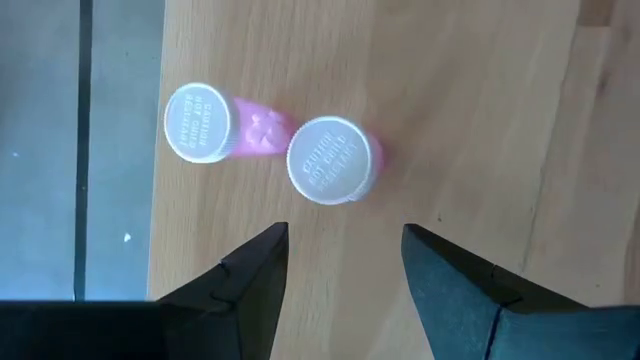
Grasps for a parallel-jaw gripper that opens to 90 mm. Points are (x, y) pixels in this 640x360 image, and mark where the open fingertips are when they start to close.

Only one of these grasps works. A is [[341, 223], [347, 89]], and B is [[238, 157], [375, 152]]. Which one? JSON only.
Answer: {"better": "A", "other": "finger_hits_object"}

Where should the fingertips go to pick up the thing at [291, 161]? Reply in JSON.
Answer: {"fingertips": [[338, 94], [357, 218]]}

